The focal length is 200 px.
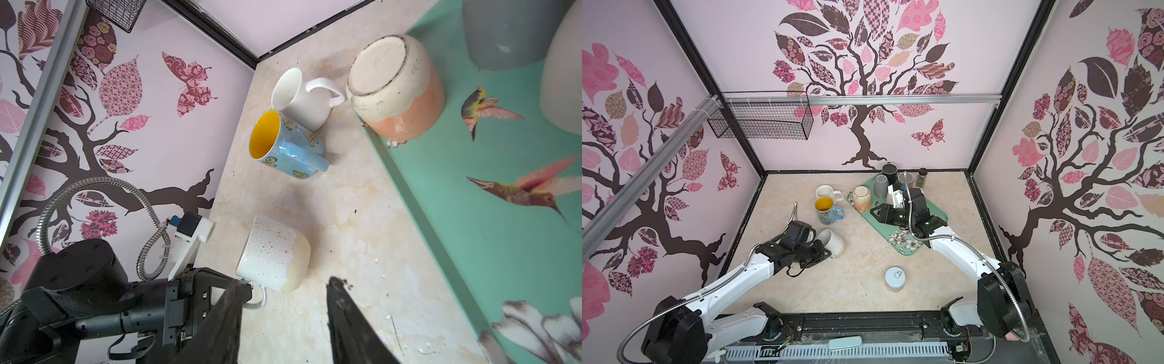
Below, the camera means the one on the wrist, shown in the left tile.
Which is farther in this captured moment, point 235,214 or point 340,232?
point 235,214

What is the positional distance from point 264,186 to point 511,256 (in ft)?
1.315

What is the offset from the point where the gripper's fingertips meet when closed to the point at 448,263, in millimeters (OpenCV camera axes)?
(167, 35, 110)

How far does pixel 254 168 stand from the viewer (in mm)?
548

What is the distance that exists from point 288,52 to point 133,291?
0.594 m

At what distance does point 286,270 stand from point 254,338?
209mm

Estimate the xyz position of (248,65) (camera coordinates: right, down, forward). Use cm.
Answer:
(-12.7, -37.4, 76.2)

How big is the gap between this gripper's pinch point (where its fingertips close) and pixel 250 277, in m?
0.211

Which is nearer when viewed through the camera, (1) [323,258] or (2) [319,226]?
(1) [323,258]

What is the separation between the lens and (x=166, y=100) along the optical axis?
2.055 ft

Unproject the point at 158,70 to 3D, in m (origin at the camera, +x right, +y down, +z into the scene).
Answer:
(-0.365, -0.283, 0.605)

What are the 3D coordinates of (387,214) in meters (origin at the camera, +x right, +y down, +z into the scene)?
(0.138, 0.051, 0.268)

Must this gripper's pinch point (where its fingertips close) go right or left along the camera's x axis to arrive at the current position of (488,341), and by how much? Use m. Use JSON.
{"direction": "right", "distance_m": 0.172}

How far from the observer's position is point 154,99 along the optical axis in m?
0.607

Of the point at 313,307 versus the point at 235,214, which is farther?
the point at 235,214

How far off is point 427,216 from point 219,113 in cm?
67.6

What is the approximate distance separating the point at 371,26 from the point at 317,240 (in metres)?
0.373

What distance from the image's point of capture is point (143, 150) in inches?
23.88

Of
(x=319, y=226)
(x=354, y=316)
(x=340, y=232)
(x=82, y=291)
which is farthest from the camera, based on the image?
(x=319, y=226)

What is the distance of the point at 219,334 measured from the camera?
64 millimetres

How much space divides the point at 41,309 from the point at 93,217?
1.459ft

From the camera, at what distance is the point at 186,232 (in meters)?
0.288

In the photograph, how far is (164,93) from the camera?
2.035 ft

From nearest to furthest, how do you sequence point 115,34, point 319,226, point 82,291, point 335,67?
point 82,291 < point 319,226 < point 335,67 < point 115,34

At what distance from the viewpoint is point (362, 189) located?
30.3 cm

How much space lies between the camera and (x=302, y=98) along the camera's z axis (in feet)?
1.129

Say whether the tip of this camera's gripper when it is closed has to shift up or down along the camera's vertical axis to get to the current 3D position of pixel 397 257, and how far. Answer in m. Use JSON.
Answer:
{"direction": "down", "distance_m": 0.045}
